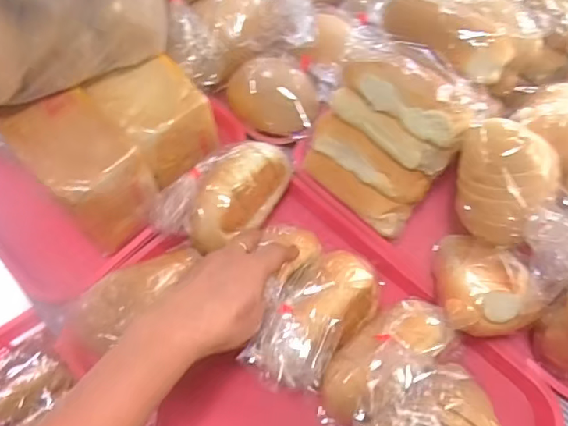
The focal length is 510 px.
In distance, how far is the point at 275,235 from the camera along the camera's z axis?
477 millimetres

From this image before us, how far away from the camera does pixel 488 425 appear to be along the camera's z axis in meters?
0.393

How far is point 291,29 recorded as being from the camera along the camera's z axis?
1.917ft

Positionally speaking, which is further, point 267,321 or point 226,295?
point 267,321

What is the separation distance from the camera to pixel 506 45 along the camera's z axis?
1.578ft

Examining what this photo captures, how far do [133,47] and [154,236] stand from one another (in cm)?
19.8

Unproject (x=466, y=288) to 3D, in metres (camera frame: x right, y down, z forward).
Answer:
(0.150, 0.062, 0.417)

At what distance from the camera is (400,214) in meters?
0.535

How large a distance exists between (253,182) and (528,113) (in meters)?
0.270

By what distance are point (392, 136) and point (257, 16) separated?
24.7 centimetres

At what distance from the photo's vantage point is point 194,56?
0.569 metres

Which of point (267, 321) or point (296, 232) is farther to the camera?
point (296, 232)

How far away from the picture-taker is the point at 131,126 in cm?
50.5

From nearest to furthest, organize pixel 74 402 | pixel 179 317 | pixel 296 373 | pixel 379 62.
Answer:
1. pixel 74 402
2. pixel 179 317
3. pixel 296 373
4. pixel 379 62

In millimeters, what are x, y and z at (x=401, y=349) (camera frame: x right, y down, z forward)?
(95, 110, 410)

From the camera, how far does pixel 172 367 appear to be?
0.333 metres

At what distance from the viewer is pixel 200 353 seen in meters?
0.350

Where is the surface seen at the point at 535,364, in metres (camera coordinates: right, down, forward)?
(0.231, 0.139, 0.465)

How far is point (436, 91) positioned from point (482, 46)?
7.3cm

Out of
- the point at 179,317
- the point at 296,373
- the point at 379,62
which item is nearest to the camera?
the point at 179,317

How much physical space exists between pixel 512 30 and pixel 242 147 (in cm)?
28.3

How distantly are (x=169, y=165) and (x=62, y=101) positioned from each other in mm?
126

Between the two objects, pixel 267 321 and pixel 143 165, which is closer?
pixel 267 321
